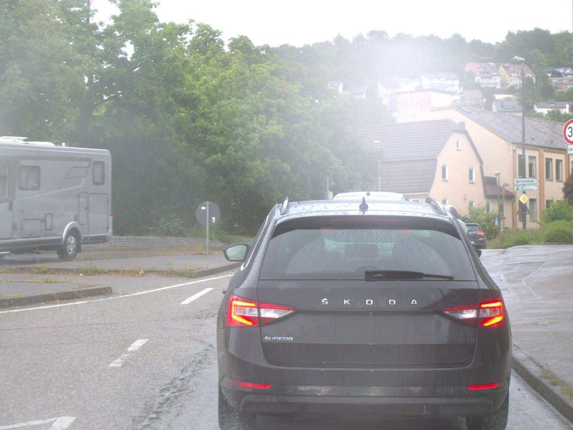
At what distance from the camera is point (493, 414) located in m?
6.77

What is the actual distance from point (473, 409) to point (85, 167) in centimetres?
2381

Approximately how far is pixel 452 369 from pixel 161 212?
122 feet

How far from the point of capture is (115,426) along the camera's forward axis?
27.8ft

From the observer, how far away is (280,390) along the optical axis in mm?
6744

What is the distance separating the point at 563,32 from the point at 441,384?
2382 cm

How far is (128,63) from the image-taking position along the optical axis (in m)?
42.2

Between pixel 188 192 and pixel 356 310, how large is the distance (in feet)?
125

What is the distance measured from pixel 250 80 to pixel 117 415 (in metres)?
48.6

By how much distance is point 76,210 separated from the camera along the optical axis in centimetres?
2949

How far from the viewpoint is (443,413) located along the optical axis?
22.0 ft

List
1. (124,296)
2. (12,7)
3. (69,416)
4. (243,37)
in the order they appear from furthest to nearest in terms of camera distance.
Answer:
1. (243,37)
2. (12,7)
3. (124,296)
4. (69,416)

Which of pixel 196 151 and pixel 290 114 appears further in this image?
pixel 290 114

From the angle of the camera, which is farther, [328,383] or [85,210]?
[85,210]

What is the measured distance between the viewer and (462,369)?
6710 mm

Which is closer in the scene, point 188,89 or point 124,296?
point 124,296

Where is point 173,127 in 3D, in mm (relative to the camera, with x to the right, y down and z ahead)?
(-4127, -3177, 47161)

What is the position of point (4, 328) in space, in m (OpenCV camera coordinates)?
(-3.04, 1.21, 13.97)

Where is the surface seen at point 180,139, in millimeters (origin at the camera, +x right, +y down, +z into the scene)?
(-3724, -2634, 45349)

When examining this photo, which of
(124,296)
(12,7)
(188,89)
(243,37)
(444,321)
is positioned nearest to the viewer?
(444,321)

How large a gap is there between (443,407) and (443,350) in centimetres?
29

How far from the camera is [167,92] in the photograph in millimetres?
44986

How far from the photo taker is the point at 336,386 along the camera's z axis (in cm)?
675
